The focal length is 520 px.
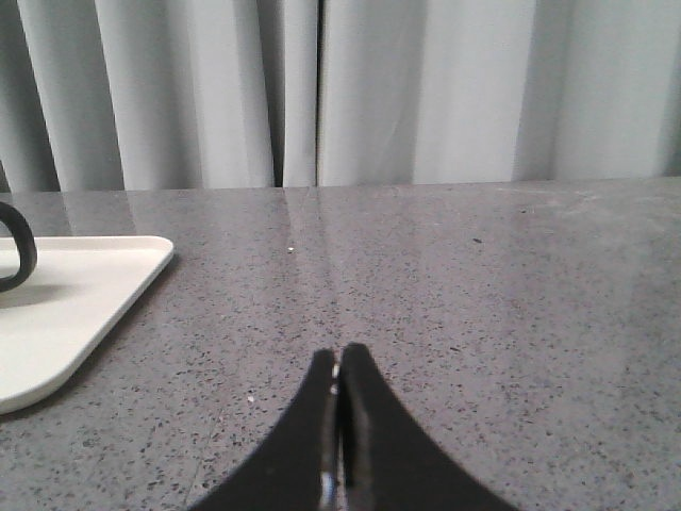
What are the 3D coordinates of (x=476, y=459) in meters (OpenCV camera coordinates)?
(0.059, 0.092, 0.225)

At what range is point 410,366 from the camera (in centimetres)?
28.8

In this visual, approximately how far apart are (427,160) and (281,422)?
61.2cm

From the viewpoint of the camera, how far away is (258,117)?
2.018 ft

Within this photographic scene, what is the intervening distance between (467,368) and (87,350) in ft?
0.688

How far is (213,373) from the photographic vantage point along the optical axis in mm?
288

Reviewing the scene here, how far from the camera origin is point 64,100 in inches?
25.02

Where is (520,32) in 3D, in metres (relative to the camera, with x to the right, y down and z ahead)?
(0.197, -0.225, 0.565)

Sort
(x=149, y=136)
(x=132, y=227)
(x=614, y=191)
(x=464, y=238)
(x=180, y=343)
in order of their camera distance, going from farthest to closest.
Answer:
(x=149, y=136) → (x=614, y=191) → (x=132, y=227) → (x=464, y=238) → (x=180, y=343)

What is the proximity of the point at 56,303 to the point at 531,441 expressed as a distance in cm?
31.3

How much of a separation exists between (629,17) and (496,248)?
34.6 cm

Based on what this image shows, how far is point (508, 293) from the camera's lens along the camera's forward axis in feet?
1.193

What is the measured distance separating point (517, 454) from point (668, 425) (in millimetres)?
75

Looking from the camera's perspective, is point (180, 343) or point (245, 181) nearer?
point (180, 343)

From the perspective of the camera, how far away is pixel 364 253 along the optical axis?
0.440 metres

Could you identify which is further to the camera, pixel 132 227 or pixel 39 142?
pixel 39 142

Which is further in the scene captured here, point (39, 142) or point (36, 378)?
point (39, 142)

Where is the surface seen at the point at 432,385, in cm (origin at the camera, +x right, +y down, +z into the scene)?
(4.9, 7.4, 27.2)

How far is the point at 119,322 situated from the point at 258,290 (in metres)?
0.094

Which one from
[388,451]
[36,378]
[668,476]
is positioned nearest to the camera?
[388,451]

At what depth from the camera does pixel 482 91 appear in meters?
0.605

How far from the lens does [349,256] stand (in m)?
0.436

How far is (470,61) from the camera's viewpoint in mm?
601
